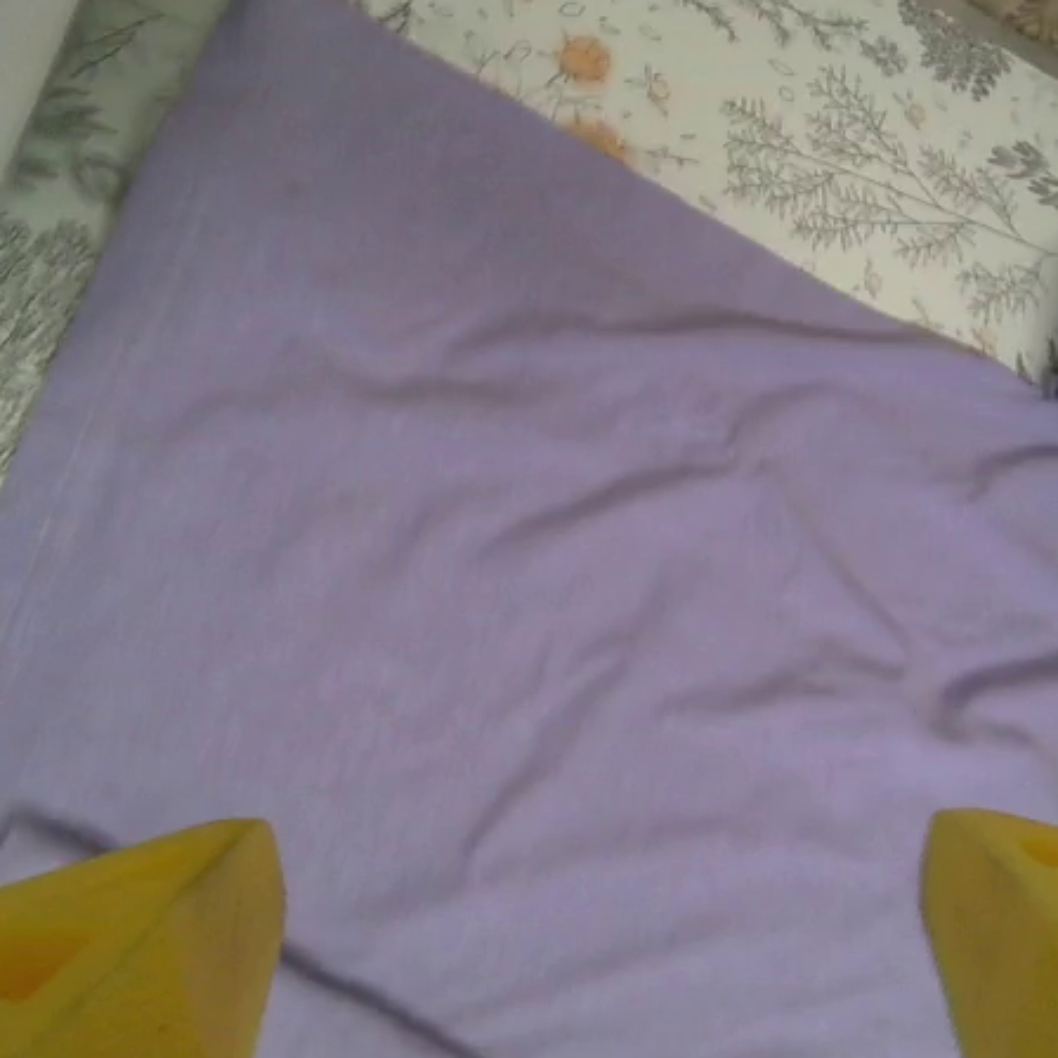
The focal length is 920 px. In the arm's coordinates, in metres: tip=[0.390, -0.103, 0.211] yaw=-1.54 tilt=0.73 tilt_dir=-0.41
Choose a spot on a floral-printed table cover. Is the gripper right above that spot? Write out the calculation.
Floral-printed table cover: at (778, 86)
Going straight down, the gripper lands at: (366, 759)
Error right in the image ≈ 0.149 m
Error up in the image ≈ 0.253 m
Image right, in the arm's axes = (cos(yaw), sin(yaw)) = (cos(-1.54), sin(-1.54)) = (0.031, -1.000)
Image up, in the arm's axes = (-sin(yaw), cos(yaw)) = (1.000, 0.031)
Move = error right × image right + error up × image up = 0.149 × (0.031, -1.000) + 0.253 × (1.000, 0.031) = (0.258, -0.141) m
New position = tip + move = (0.390, -0.103) + (0.258, -0.141) = (0.648, -0.244) m
Length of the move = √(0.258² + (-0.141)²) = 0.294 m
Lined up (within 0.02 m)? 0.294 ≥ 0.02, so no
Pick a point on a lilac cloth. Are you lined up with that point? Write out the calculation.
Lilac cloth: at (478, 527)
Going straight down, the gripper lands at: (366, 759)
Error right in the image ≈ 0.032 m
Error up in the image ≈ 0.071 m
Image right, in the arm's axes = (cos(yaw), sin(yaw)) = (cos(-1.54), sin(-1.54)) = (0.031, -1.000)
Image up, in the arm's axes = (-sin(yaw), cos(yaw)) = (1.000, 0.031)
Move = error right × image right + error up × image up = 0.032 × (0.031, -1.000) + 0.071 × (1.000, 0.031) = (0.072, -0.030) m
New position = tip + move = (0.390, -0.103) + (0.072, -0.030) = (0.462, -0.133) m
Length of the move = √(0.072² + (-0.030)²) = 0.078 m
Lined up (within 0.02 m)? 0.078 ≥ 0.02, so no
